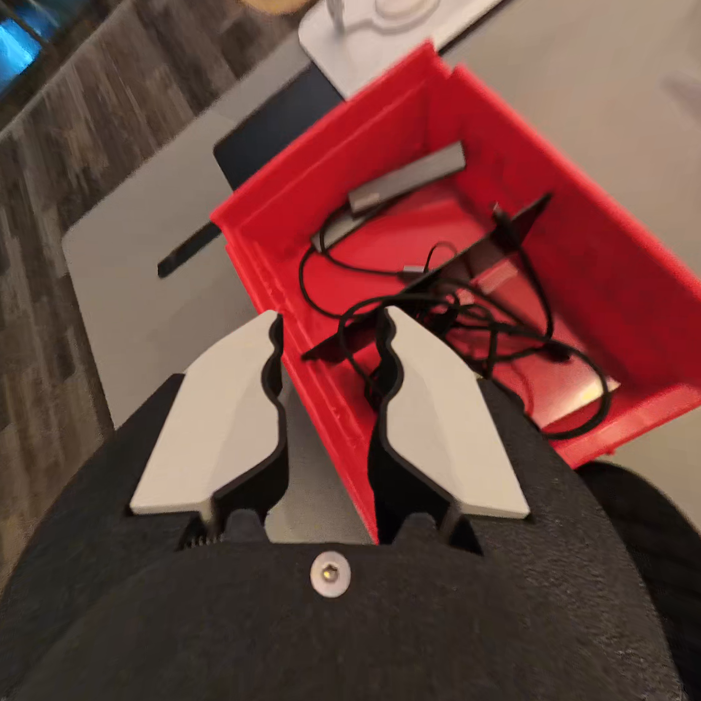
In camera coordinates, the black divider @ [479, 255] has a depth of 250 mm.
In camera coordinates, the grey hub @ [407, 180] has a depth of 289 mm.
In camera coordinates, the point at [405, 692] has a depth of 42 mm.
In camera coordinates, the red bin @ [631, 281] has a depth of 206 mm.
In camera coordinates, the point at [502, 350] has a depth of 286 mm.
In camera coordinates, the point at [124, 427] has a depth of 75 mm.
